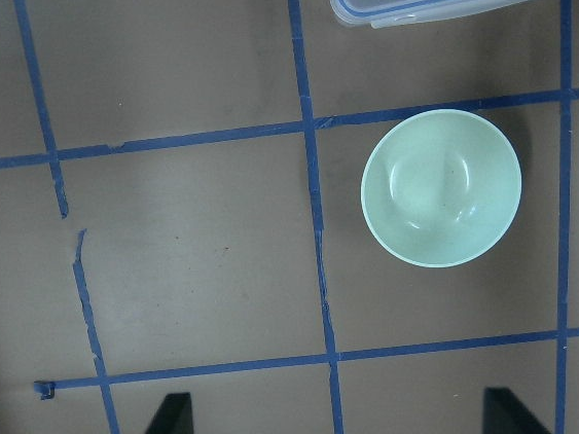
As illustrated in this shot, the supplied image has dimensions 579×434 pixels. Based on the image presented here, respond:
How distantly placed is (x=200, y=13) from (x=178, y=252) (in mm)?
223

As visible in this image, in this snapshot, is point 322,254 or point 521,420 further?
point 322,254

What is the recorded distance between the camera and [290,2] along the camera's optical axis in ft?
1.40

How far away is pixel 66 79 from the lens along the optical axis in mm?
447

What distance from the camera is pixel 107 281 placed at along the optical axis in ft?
1.60

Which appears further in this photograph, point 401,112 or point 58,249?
point 58,249

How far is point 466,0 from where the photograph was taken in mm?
349

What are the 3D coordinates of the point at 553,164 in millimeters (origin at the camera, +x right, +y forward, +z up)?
(250, 449, 50)

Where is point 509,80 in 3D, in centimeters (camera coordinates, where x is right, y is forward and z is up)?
(20.1, 43.5, 12.4)

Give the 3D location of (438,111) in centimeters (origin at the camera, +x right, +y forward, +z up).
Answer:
(12.1, 38.8, 8.6)

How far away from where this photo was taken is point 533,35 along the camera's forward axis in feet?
1.40

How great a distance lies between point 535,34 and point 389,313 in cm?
29.3

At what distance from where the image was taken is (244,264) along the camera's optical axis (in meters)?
0.48

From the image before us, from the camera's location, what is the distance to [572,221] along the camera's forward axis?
46.0cm

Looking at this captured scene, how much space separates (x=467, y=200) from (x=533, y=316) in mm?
147

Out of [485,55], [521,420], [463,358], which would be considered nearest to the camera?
[521,420]

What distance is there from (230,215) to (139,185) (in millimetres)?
92

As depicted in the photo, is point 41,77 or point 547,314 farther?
point 547,314

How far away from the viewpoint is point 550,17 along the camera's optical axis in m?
0.42

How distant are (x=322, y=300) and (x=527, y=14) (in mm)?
325

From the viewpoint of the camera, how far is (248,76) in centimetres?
44.1

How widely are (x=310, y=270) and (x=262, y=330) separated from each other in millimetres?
81

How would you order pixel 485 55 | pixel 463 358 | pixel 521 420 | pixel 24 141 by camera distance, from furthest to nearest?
pixel 463 358
pixel 24 141
pixel 485 55
pixel 521 420
